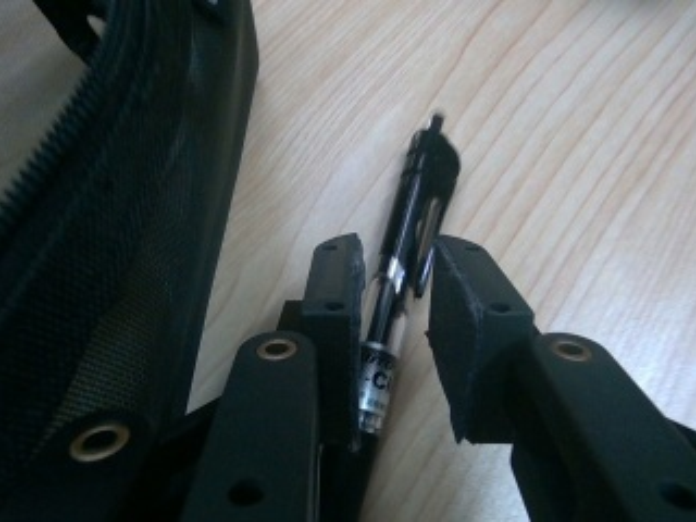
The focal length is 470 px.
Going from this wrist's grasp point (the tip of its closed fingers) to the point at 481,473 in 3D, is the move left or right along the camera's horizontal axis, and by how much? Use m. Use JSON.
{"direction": "right", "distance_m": 0.020}

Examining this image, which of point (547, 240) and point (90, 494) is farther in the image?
point (547, 240)

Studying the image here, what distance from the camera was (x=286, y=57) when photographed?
0.167 m

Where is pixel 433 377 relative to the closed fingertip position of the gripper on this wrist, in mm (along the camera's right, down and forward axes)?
(11, 21, 4)

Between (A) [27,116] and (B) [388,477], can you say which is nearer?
(B) [388,477]

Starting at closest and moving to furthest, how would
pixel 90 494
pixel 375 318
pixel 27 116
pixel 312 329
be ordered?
pixel 90 494, pixel 312 329, pixel 375 318, pixel 27 116

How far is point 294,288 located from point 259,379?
6.4 centimetres

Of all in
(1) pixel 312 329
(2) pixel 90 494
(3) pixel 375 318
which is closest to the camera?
(2) pixel 90 494

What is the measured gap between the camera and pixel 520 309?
7.4 centimetres

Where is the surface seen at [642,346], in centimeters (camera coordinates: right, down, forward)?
(7.5, 2.2, 11.9)

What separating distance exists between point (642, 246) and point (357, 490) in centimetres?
10.3

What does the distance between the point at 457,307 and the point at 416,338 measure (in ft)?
0.102

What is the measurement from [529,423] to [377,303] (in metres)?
0.041

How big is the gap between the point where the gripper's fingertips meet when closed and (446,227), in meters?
0.033

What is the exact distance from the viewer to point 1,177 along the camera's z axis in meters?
0.149

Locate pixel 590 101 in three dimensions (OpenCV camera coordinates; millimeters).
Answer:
(80, -53, 153)

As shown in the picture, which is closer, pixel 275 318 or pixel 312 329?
pixel 312 329

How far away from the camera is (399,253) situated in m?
0.106

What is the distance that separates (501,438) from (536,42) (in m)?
0.143

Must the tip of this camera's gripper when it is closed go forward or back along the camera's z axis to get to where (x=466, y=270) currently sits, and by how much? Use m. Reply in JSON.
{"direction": "back", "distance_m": 0.026}

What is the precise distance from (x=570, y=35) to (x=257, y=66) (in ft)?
0.364

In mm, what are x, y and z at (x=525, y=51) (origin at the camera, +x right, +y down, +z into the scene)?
(62, -73, 164)

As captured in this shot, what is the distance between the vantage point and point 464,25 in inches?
6.72

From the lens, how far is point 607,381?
0.064 m

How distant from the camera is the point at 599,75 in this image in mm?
158

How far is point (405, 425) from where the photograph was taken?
0.372 ft

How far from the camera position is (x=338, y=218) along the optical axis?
13.8 centimetres
